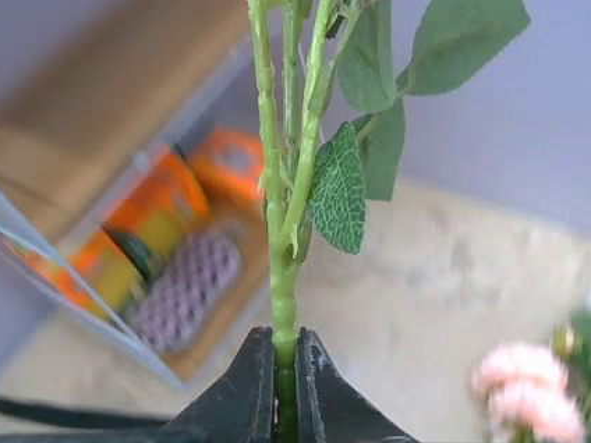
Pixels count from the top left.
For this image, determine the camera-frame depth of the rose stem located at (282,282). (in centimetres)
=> I'd say 12.7 cm.
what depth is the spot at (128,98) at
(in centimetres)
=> About 45.5 cm from the camera.
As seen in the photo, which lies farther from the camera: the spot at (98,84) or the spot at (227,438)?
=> My answer is the spot at (98,84).
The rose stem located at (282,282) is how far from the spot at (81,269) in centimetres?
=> About 46.4 cm.
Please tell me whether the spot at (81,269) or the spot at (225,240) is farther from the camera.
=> Probably the spot at (225,240).
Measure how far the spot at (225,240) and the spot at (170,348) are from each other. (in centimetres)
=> roughly 14.1 cm
